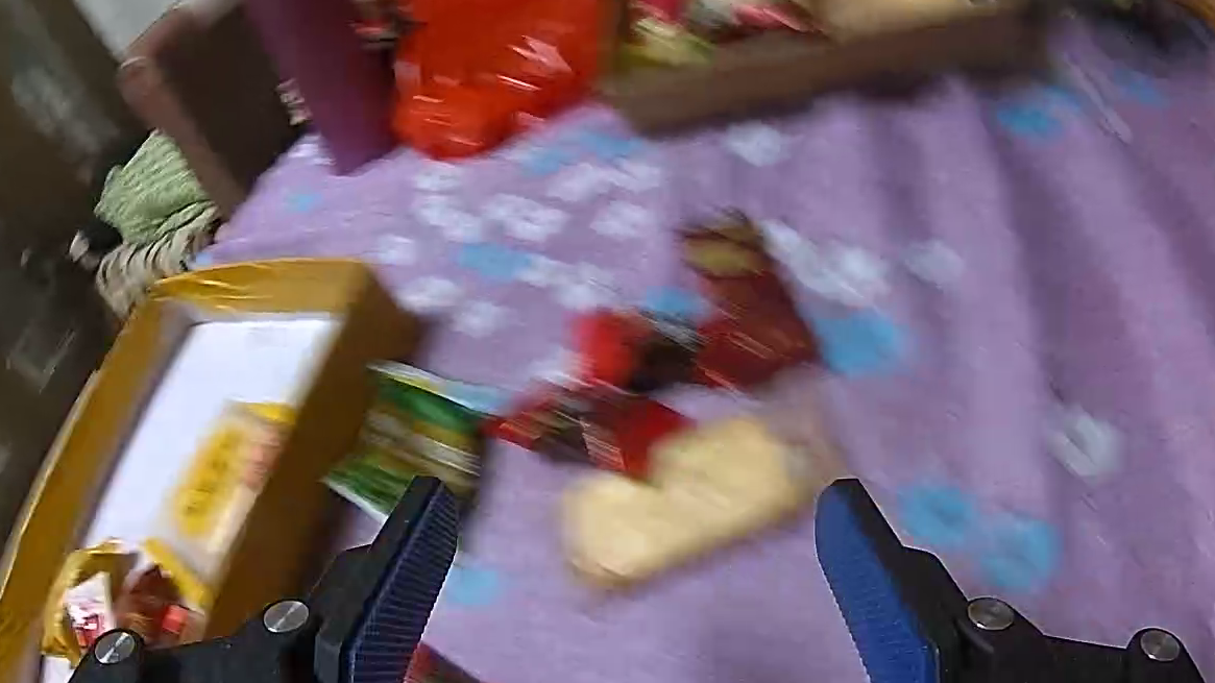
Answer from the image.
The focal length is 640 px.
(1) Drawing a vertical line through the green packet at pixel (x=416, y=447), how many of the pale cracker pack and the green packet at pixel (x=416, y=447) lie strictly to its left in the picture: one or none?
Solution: None
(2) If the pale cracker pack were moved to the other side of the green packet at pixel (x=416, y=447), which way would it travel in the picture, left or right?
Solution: Left
